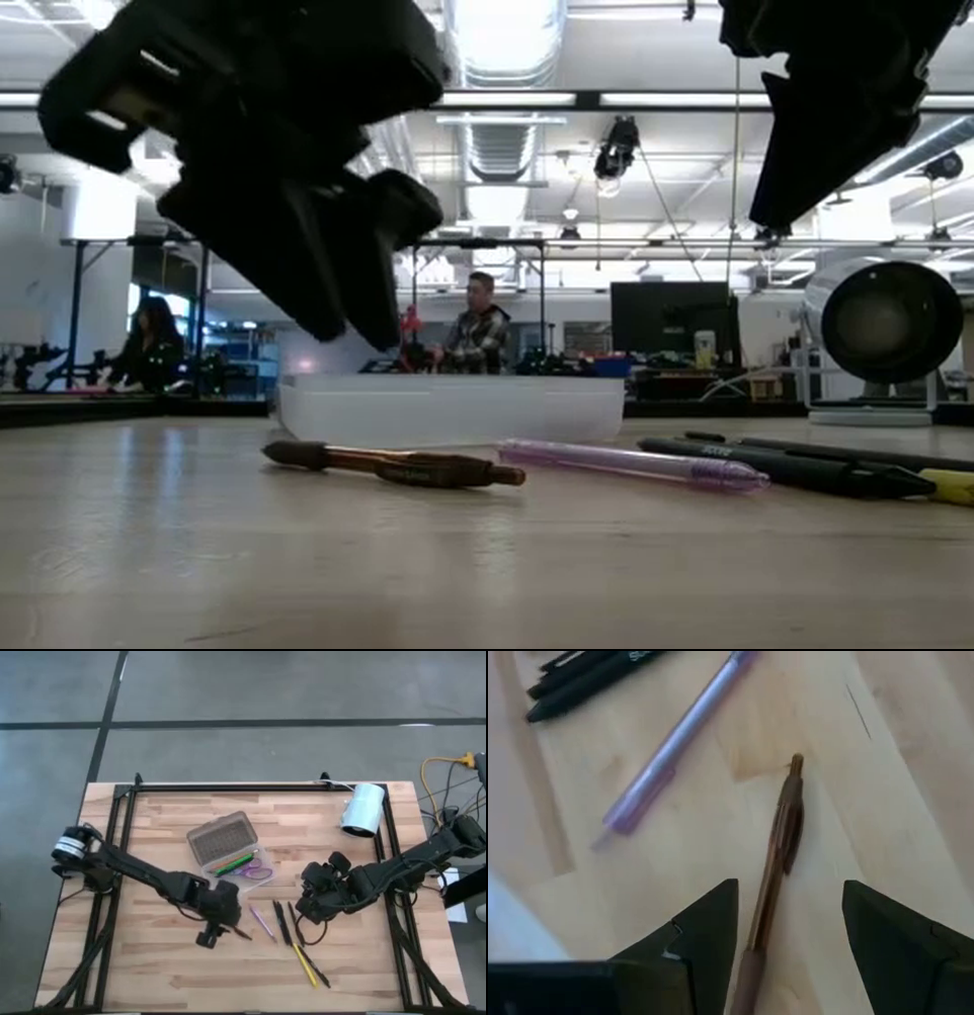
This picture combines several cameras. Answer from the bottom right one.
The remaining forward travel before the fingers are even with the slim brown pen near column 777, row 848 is 5.4 cm.
